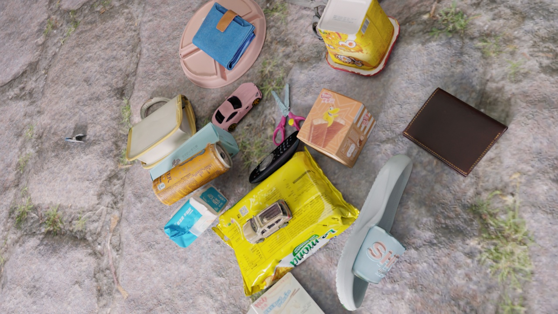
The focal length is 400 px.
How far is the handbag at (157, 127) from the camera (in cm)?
89.9
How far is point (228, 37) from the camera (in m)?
0.83
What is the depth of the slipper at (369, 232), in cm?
59.6
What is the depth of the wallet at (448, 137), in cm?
62.5
